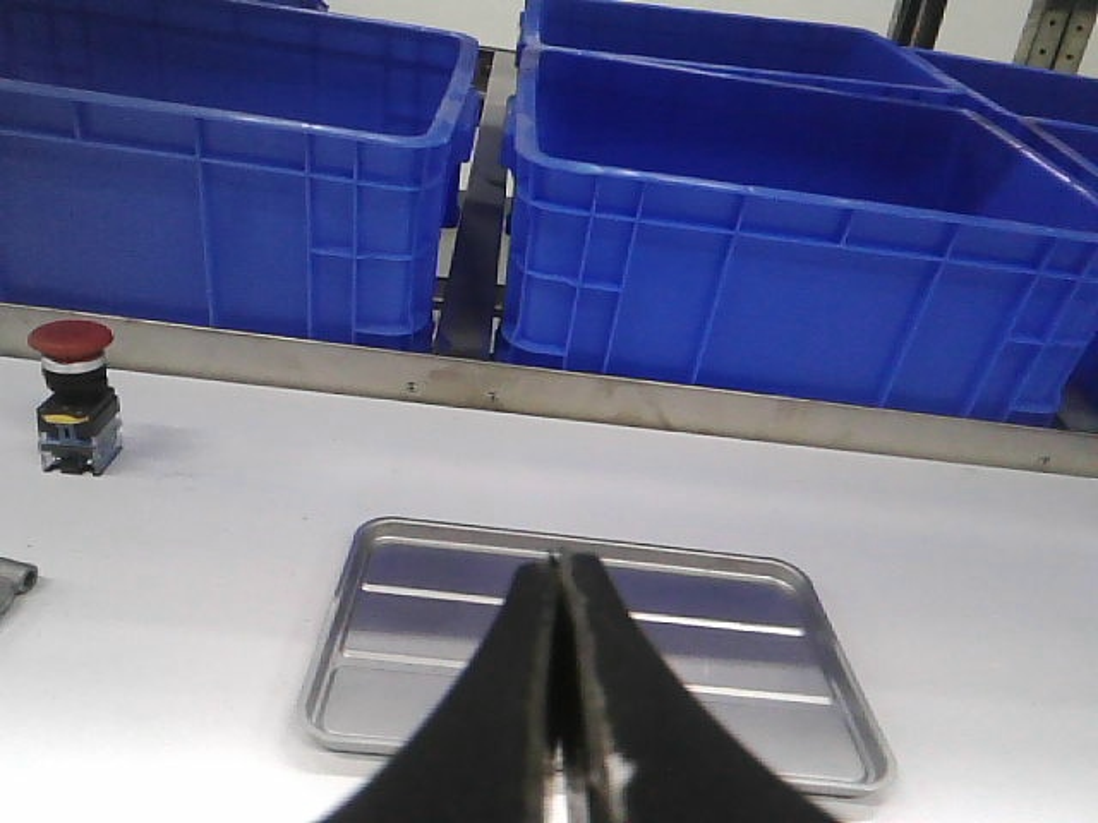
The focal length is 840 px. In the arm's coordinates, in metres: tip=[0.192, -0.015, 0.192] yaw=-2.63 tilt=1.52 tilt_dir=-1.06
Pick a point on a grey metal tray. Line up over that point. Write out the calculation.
Grey metal tray: pixel (431, 556)
Where the gripper would land: below the image
Offset right in the image: about -0.046 m
Offset up in the image: about 0.267 m
Image right, in the arm's axes = (cos(yaw), sin(yaw)) = (cos(-2.63), sin(-2.63)) = (-0.872, -0.490)
Image up, in the arm's axes = (-sin(yaw), cos(yaw)) = (0.490, -0.872)
Move = offset right * image right + offset up * image up = -0.046 * (-0.872, -0.490) + 0.267 * (0.490, -0.872) = (0.171, -0.210) m
New position = tip + move = (0.192, -0.015) + (0.171, -0.210) = (0.363, -0.225) m
Distance to move = sqrt(0.171^2 + (-0.210)^2) = 0.271 m
Lined up before moving (within 0.02 m)? 0.271 >= 0.02, so no
